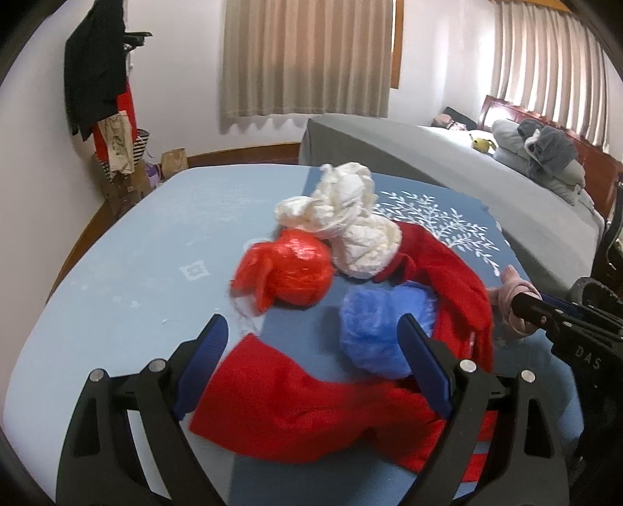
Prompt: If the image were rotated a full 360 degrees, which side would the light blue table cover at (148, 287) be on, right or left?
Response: Left.

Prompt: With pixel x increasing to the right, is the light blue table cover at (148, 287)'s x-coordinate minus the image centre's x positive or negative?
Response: Negative.

